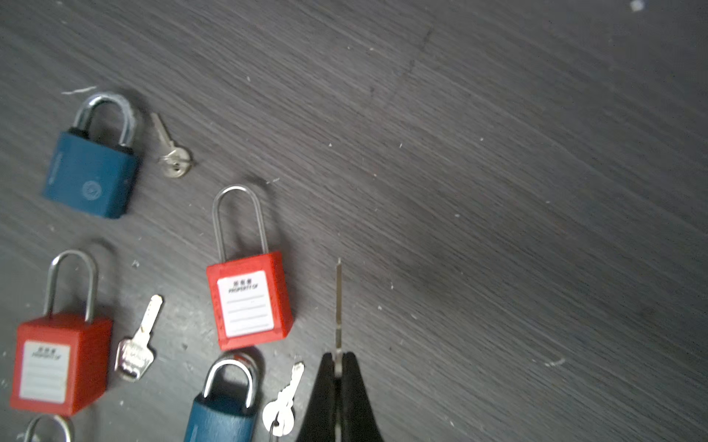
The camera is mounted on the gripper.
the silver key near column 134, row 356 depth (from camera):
15.8 centimetres
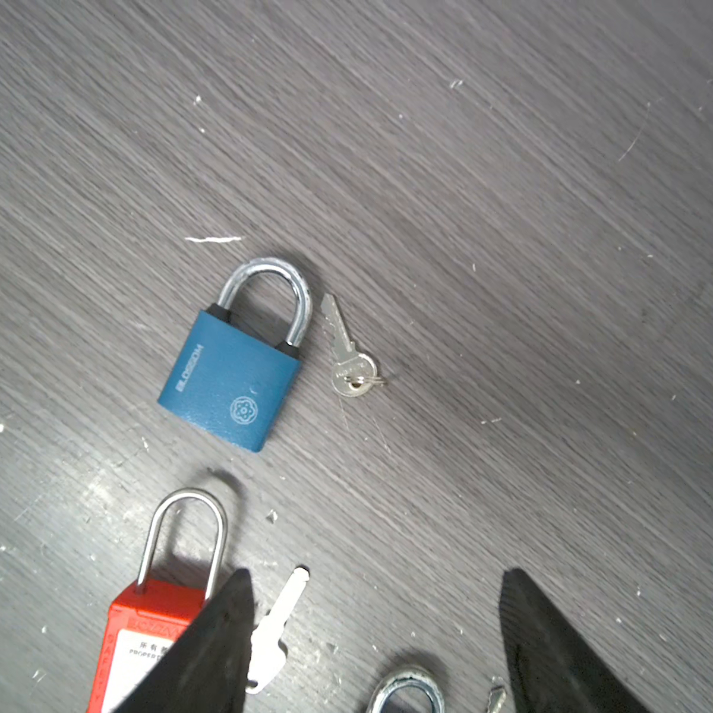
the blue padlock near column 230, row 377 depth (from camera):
15.6 centimetres
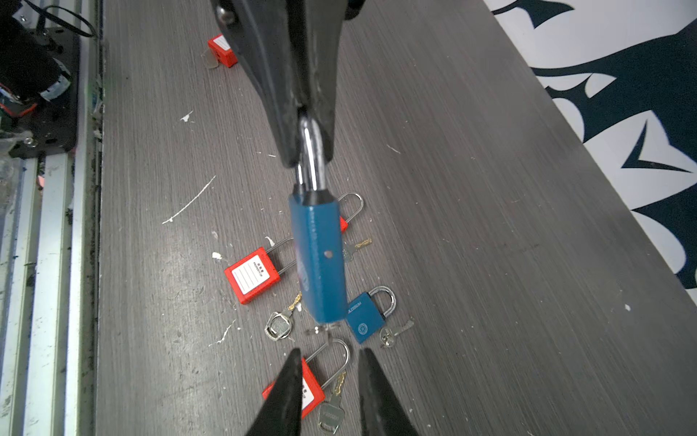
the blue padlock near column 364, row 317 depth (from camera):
25.9 centimetres
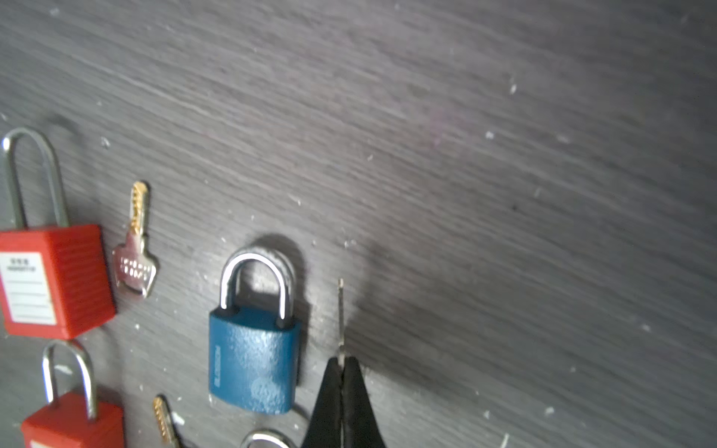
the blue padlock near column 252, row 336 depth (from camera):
9.7 centimetres
